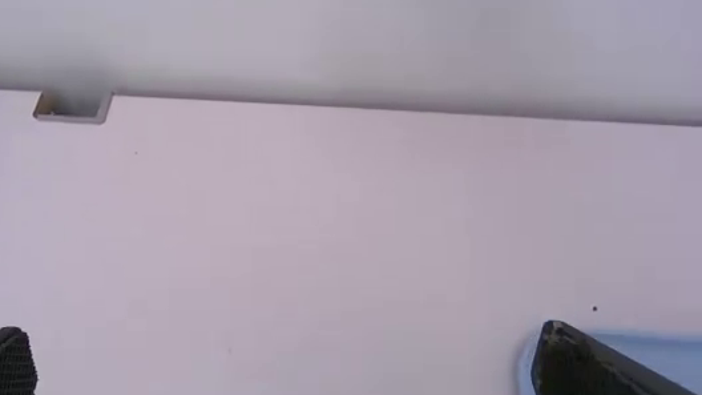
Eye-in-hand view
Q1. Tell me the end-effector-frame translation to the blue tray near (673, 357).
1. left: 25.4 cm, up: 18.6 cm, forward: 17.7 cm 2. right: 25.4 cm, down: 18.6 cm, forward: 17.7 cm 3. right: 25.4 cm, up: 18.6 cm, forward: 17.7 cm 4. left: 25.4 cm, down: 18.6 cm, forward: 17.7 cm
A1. 2

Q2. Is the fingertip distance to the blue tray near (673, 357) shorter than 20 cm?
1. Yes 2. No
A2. 2

